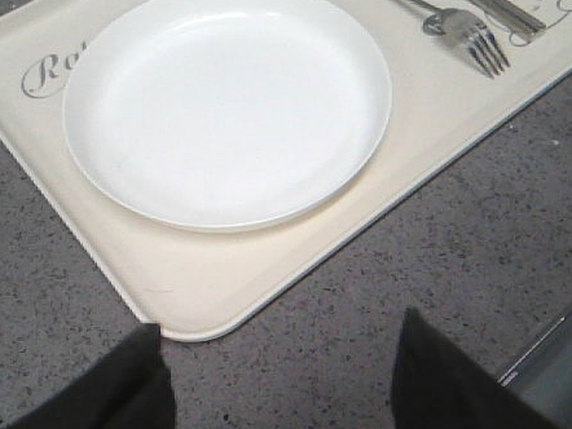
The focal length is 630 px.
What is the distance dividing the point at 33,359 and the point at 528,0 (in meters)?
0.361

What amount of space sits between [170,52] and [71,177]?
105mm

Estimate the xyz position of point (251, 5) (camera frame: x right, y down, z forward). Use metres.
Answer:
(-0.022, -0.135, 0.414)

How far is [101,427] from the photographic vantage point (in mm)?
83

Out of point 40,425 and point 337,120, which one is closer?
point 40,425

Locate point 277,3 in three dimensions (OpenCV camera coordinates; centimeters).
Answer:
(-0.5, -13.6, 41.1)

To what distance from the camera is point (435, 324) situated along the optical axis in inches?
11.66

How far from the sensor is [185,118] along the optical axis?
37.0cm

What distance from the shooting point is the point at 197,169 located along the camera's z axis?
0.350m

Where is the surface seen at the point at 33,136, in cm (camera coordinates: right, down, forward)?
(-14.6, -4.5, 37.0)

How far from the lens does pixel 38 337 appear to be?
0.994ft

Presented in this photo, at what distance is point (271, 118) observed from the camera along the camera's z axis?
0.367m

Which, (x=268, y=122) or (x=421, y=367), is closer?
(x=421, y=367)

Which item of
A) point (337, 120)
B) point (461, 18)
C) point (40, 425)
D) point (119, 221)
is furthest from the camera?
point (461, 18)

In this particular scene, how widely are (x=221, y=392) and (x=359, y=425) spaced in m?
0.062

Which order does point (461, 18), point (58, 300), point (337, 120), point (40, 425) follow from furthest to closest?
point (461, 18) > point (337, 120) > point (58, 300) > point (40, 425)

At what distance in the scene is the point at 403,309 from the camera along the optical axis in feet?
0.988

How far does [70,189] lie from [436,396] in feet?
0.944

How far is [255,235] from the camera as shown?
1.074 ft

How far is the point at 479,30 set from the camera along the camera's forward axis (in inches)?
15.28

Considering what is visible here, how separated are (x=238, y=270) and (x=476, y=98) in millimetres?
173

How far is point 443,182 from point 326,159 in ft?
0.209

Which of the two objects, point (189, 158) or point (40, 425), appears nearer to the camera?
point (40, 425)
